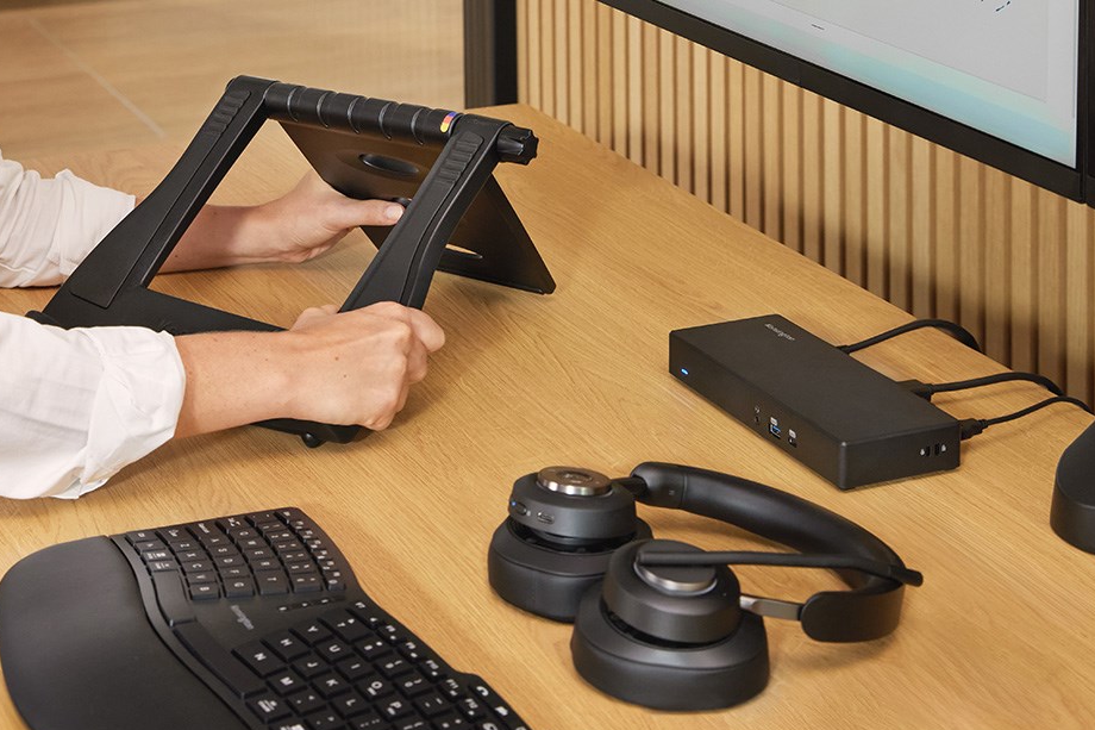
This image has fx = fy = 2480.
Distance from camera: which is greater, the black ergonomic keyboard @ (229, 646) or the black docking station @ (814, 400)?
That's the black docking station.
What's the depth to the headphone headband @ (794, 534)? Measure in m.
Estimated at 1.228 meters.
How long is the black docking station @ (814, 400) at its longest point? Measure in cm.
around 17.1 centimeters
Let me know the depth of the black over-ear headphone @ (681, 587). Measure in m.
The black over-ear headphone @ (681, 587) sits about 1.115 meters away.
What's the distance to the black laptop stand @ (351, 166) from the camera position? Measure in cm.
About 160.2 centimeters.
